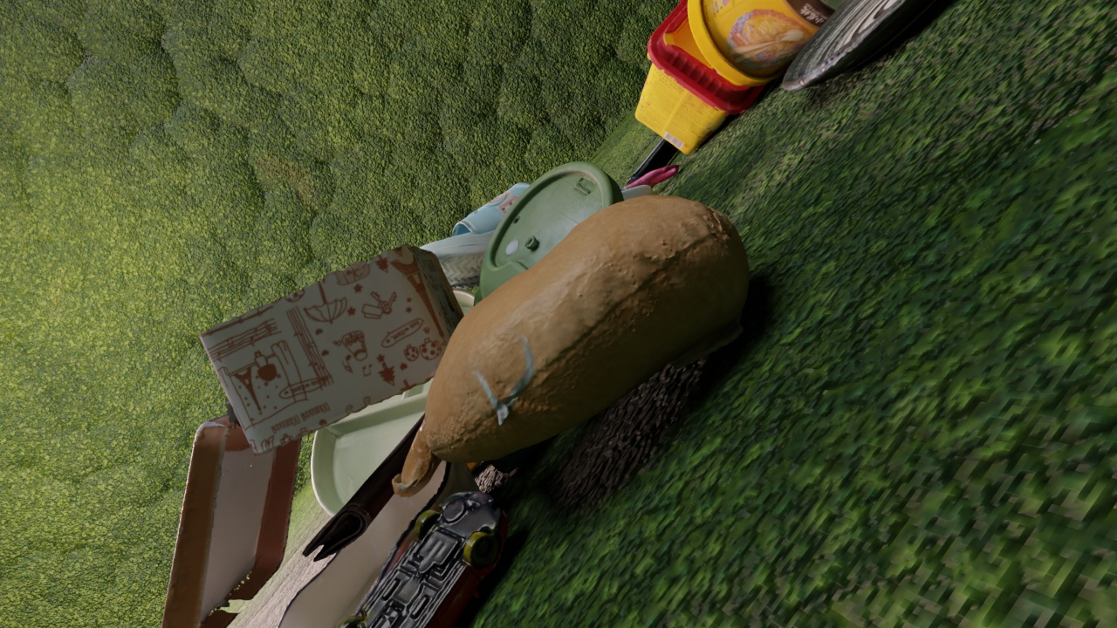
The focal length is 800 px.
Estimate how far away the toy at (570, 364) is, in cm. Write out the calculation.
Endpoints: (393, 478), (748, 279)
True size ≈ 19.6 cm
Apparent size = √((748 − 393)² + (478 − 279)²) = 407 px
Depth = focal length × true size ÷ apparent size = 800 × 19.6 ÷ 407 = 38.5 cm
